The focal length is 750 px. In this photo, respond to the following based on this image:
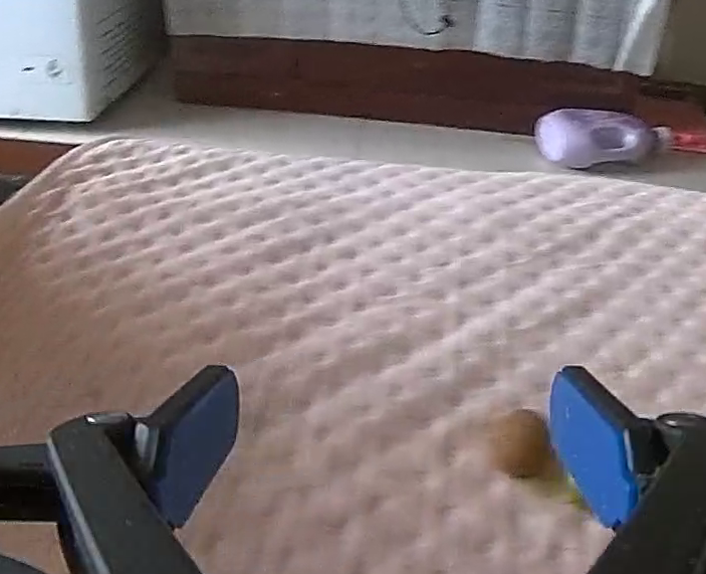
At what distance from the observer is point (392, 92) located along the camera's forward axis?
1.729m

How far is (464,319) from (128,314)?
0.529 feet

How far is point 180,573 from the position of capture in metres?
0.070

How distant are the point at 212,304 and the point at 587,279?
19.8 cm

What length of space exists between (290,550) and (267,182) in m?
0.276

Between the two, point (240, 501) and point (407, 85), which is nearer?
point (240, 501)

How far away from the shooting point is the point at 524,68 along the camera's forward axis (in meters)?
1.654

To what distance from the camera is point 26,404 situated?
0.289m

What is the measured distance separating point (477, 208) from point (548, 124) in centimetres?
127.8

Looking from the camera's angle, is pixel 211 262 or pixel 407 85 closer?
pixel 211 262

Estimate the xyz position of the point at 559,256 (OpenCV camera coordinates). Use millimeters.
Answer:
(116, -16, 412)

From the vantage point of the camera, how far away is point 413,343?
342 mm

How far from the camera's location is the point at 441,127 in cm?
175.7

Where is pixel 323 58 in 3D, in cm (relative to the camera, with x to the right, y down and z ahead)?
(-7.2, -53.6, 171.5)

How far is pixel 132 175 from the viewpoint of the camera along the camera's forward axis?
46.9 centimetres

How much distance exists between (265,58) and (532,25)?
2.099 ft

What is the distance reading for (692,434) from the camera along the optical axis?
98 mm

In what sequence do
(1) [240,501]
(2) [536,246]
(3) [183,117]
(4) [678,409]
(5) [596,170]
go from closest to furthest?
(1) [240,501], (4) [678,409], (2) [536,246], (5) [596,170], (3) [183,117]

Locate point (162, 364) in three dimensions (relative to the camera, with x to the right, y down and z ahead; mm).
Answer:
(-83, 34, 319)

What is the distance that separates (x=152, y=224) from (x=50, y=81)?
54.61 inches

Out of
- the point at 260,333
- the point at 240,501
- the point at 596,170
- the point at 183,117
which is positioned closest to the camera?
the point at 240,501

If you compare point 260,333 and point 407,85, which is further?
point 407,85

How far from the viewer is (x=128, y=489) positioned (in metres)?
0.087
